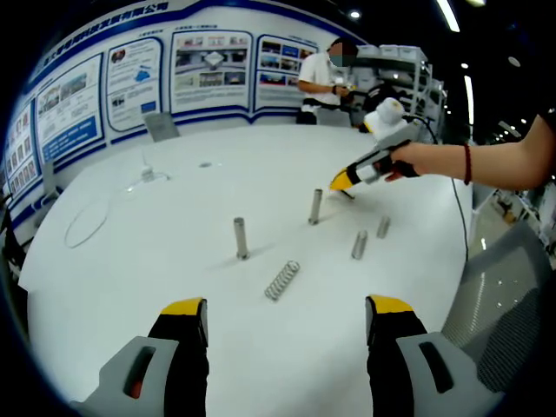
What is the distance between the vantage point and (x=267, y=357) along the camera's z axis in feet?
0.417

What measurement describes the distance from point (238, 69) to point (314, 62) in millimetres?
1037

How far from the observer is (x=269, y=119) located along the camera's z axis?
2.280 metres

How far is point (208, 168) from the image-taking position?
46.5 cm

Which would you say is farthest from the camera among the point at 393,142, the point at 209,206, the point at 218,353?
the point at 209,206

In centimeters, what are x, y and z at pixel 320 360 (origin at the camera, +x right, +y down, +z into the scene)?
(3.4, 13.4, 12.5)

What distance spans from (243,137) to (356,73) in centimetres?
254.0

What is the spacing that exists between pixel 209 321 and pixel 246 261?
90 millimetres

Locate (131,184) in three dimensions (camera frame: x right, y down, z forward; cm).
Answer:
(-41.8, -7.9, 37.7)

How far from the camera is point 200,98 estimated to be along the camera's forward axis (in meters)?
1.635

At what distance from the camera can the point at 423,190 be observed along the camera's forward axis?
17.97 inches

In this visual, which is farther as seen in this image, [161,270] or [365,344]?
[161,270]

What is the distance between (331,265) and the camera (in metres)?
0.223

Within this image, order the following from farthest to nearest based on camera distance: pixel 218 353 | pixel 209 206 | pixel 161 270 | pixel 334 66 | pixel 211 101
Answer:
pixel 211 101, pixel 334 66, pixel 209 206, pixel 161 270, pixel 218 353

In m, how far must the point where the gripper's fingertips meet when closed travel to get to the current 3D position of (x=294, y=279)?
0.091

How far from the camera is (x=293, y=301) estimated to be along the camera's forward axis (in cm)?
17.9

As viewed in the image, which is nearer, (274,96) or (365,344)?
(365,344)

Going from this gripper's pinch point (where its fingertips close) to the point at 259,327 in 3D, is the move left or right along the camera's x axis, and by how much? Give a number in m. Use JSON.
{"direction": "left", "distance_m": 0.026}

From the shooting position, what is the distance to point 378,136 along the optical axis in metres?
0.243

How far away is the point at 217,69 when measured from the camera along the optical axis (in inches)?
59.89

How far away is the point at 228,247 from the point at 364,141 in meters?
1.048

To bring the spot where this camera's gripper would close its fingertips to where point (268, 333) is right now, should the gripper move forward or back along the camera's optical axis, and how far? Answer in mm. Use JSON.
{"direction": "forward", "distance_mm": 33}

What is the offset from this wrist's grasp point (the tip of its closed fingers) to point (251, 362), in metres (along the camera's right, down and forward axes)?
(-0.031, 0.074, 0.006)

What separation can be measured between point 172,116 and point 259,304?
219.0 cm

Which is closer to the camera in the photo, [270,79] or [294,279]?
[294,279]

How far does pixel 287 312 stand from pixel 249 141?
707 millimetres

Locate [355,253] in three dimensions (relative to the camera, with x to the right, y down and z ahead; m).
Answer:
(0.099, 0.055, 0.233)
